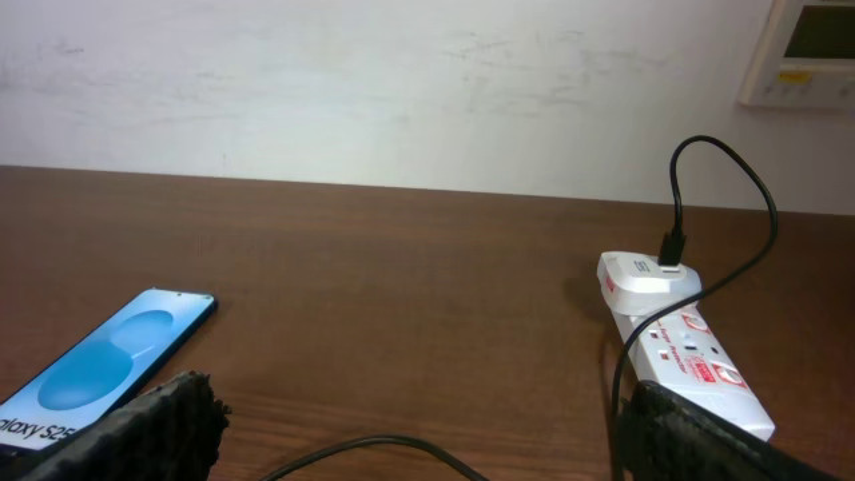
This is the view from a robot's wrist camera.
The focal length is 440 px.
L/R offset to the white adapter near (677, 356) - Right: 18.1 centimetres
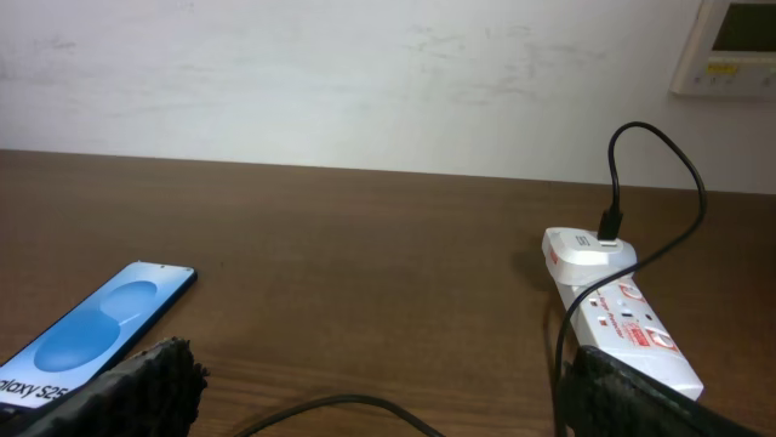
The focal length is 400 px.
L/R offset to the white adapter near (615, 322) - Right: 18.1 centimetres
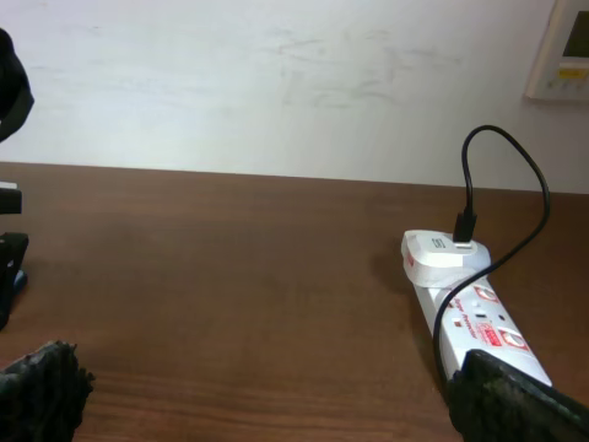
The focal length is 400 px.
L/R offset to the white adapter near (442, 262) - Right: 14.7 centimetres
